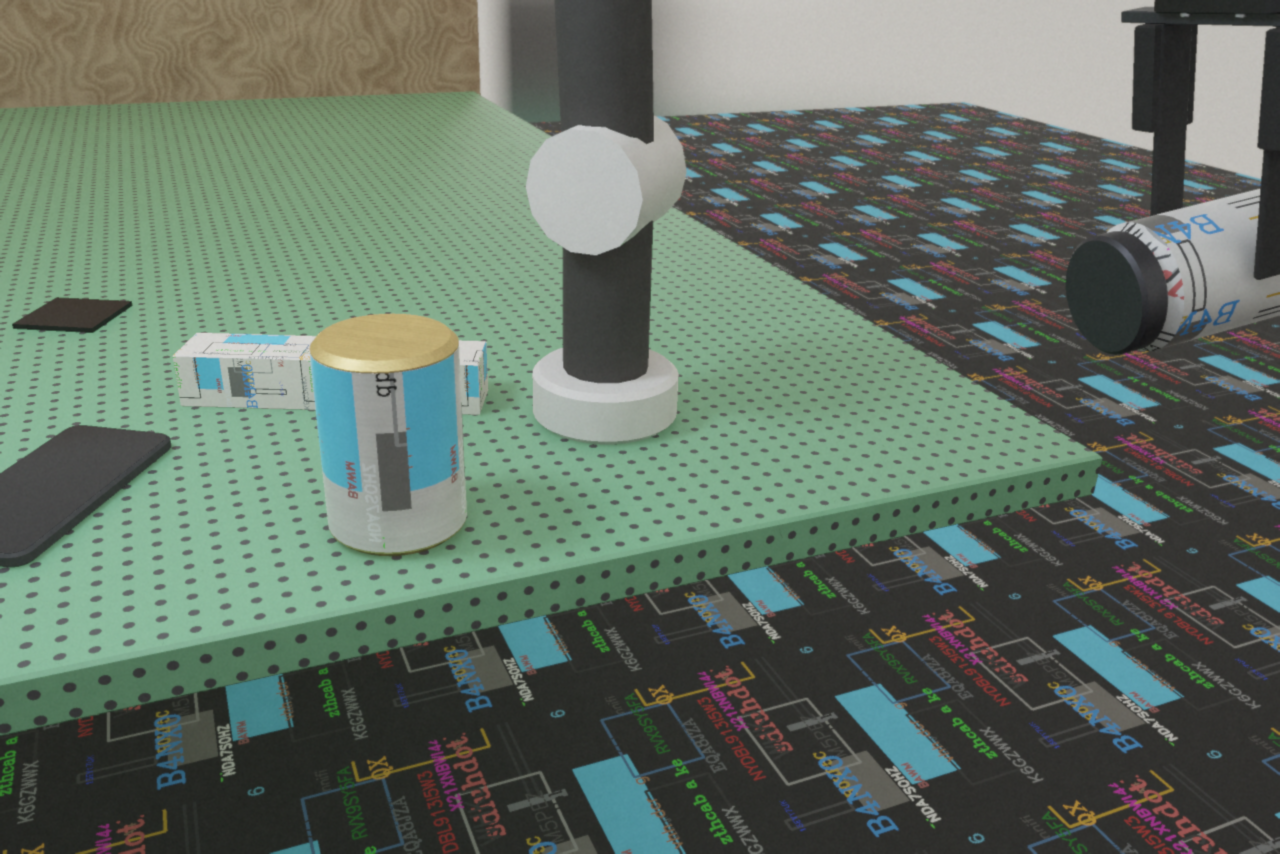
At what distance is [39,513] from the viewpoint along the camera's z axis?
23.01 inches

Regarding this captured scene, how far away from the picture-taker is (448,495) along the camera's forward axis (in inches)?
22.50

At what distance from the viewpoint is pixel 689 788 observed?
134.6 centimetres

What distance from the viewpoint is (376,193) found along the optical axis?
1.257m

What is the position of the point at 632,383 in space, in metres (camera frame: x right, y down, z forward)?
(-0.005, -0.028, 0.697)

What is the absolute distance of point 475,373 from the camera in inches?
28.19

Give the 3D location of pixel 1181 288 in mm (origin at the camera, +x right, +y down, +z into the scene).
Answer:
(259, -66, 525)

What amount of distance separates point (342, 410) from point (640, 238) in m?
0.221

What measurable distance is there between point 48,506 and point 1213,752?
1.411 m

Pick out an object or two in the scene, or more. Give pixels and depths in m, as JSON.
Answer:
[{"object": "phone", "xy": [68, 484], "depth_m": 0.613}, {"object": "tile", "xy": [73, 315], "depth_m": 0.863}]

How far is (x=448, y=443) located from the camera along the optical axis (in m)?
0.560

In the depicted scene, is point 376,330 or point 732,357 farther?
point 732,357

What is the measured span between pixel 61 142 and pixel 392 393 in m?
1.185

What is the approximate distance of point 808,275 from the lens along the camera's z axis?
322.2 centimetres

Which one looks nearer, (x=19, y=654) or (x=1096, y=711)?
(x=19, y=654)

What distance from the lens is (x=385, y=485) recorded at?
0.549 meters

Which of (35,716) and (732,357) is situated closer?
(35,716)

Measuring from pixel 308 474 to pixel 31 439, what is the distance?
0.605 ft
